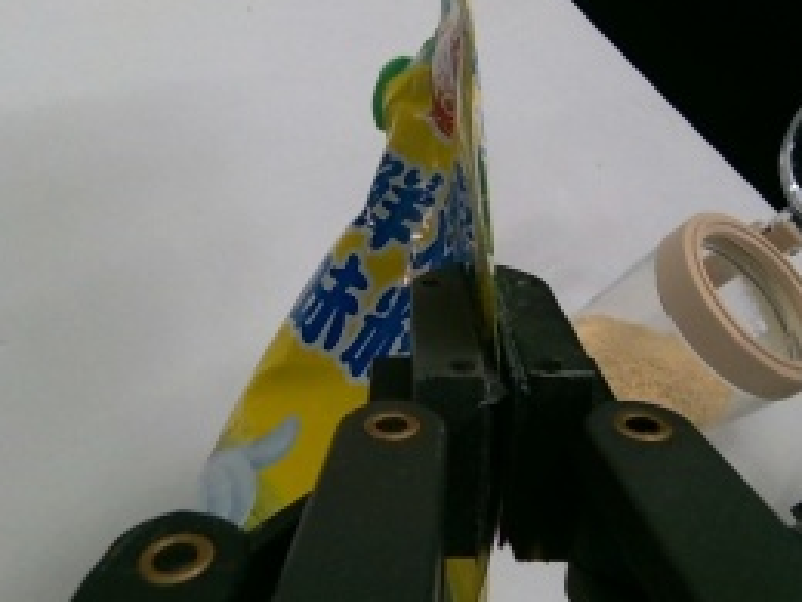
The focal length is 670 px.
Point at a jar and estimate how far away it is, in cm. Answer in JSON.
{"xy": [704, 331], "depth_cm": 24.5}
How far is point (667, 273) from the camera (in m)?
0.258
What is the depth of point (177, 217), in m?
0.269
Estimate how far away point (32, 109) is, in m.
0.264
